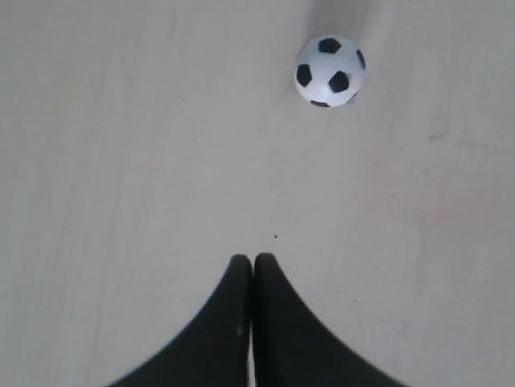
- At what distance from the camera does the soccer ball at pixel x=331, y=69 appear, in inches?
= 7.2
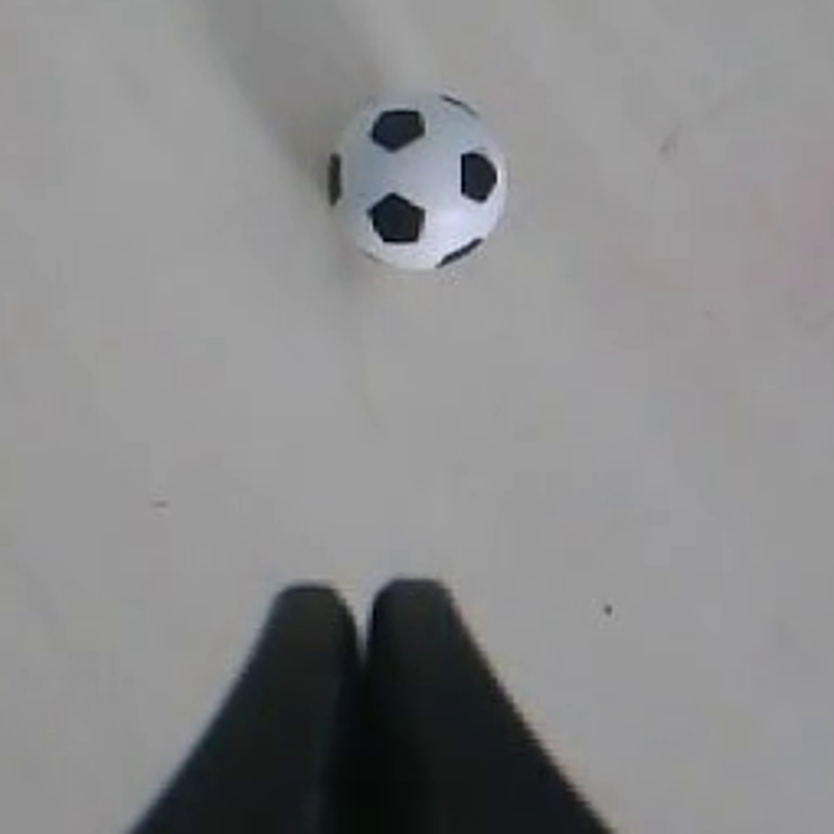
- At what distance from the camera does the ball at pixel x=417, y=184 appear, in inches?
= 12.0
